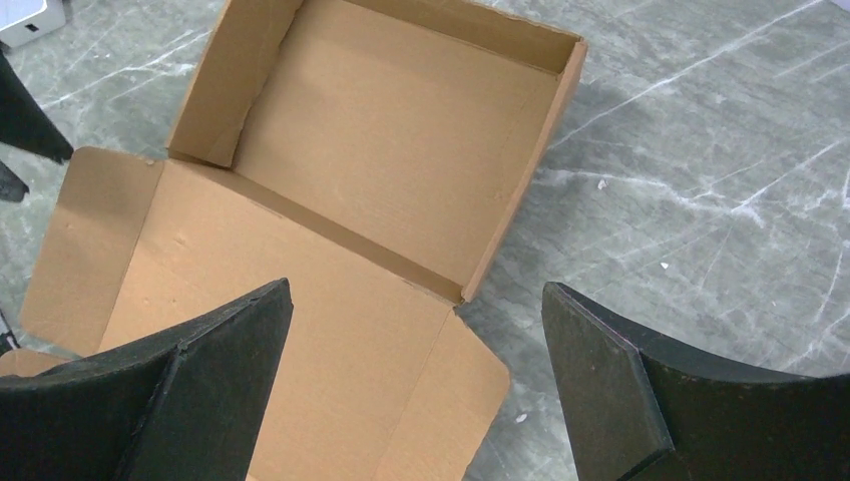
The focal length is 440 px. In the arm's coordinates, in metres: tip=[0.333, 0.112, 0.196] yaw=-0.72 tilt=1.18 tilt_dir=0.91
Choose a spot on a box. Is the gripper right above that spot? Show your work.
Box: at (373, 109)
Going straight down, the gripper lands at: (451, 330)
Gap right in the picture ~ -0.070 m
Gap up in the picture ~ 0.192 m
Picture right, in the arm's axes = (cos(yaw), sin(yaw)) = (cos(-0.72), sin(-0.72)) = (0.752, -0.659)
Picture up, in the arm's axes = (-sin(yaw), cos(yaw)) = (0.659, 0.752)
Move = gap right * picture right + gap up * picture up = -0.070 * (0.752, -0.659) + 0.192 * (0.659, 0.752) = (0.074, 0.191) m
Goal = tip + move = (0.333, 0.112) + (0.074, 0.191) = (0.407, 0.303) m
Distance to move = sqrt(0.074**2 + 0.191**2) = 0.205 m
Lined up (within 0.02 m)? 0.205 >= 0.02, so no
